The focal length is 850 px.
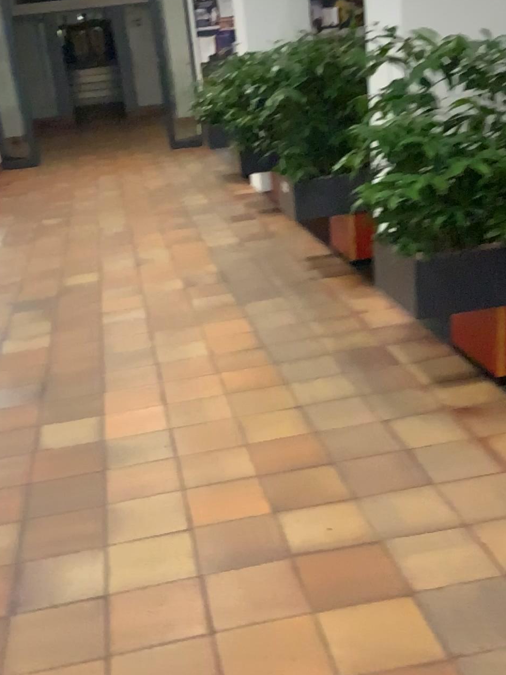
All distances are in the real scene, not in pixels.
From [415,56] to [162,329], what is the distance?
1.77 metres

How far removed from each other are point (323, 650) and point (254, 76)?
3.66m

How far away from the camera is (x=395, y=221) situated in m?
3.09

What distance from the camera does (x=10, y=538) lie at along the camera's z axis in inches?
100

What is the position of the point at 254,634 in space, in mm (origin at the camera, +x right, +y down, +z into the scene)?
(5, 705, 1998)

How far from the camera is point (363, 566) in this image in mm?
2207

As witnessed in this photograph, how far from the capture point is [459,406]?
3.07 metres

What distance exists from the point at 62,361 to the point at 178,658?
2261mm

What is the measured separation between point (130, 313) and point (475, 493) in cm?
254

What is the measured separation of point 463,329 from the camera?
11.3 feet

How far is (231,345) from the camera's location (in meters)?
3.94

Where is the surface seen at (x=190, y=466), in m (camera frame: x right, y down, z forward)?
(-0.21, 0.43, 2.84)

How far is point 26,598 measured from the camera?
225 cm

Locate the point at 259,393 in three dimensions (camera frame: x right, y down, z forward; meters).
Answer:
(0.02, 0.22, 3.36)

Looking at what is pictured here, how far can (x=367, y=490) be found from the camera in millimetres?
2571

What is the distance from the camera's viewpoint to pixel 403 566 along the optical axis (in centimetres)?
219

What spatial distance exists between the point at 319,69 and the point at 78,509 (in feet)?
9.99
